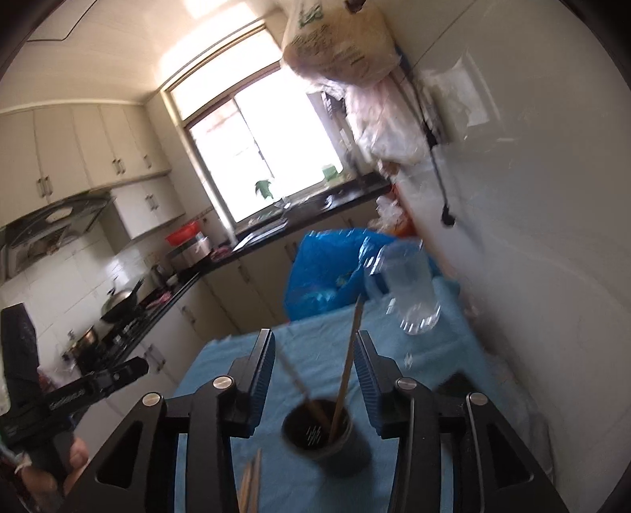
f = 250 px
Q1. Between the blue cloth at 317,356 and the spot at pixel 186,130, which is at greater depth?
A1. The spot at pixel 186,130 is further away.

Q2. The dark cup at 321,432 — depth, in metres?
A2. Depth: 0.237 metres.

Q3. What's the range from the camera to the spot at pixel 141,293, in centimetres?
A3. Looks like 159.0 centimetres.

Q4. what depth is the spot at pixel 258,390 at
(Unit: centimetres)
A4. Close to 7.6 centimetres.

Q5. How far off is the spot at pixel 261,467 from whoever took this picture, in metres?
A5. I'd say 0.260 metres.

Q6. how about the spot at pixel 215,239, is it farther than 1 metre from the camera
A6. yes

